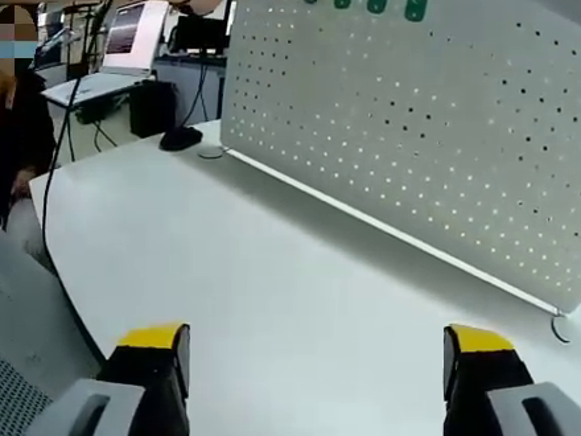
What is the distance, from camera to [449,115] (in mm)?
280

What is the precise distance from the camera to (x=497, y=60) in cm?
21.4

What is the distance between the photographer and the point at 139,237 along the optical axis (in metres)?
0.314

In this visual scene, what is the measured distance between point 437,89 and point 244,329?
0.339 meters

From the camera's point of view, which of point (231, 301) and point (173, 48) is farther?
point (173, 48)

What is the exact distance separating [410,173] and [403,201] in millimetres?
42

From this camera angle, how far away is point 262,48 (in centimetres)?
39.9

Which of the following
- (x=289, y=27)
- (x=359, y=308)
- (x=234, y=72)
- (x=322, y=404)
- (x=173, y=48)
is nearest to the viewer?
(x=322, y=404)

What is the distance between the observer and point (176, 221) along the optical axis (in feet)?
1.154

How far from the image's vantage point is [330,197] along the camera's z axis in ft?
1.440

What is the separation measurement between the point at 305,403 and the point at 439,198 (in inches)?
11.49

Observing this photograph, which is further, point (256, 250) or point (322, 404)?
point (256, 250)

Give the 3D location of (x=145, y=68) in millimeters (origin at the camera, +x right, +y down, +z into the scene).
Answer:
(-390, -381, 584)

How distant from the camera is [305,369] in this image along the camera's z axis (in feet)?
0.706

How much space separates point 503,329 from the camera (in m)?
0.253

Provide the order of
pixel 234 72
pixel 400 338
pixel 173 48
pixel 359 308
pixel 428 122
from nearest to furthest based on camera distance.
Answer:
pixel 400 338 < pixel 359 308 < pixel 428 122 < pixel 234 72 < pixel 173 48

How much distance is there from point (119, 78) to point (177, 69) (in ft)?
6.358

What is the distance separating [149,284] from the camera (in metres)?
0.261

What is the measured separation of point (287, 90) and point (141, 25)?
1.832 ft

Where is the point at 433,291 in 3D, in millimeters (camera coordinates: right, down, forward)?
(176, 94, 307)

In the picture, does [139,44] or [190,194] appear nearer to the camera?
[190,194]

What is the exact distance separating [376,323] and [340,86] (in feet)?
1.001

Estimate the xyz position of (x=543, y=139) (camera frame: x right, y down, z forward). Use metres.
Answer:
(0.292, -0.086, 0.215)
